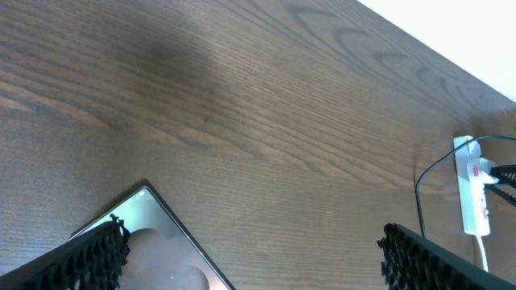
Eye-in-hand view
jaw tips to the phone forward along the gripper's pointing direction - 10.3 cm
the phone offset from gripper (L/R) - 8.5 cm left
required vertical TCP shift to the phone, wrist frame - 14.1 cm down
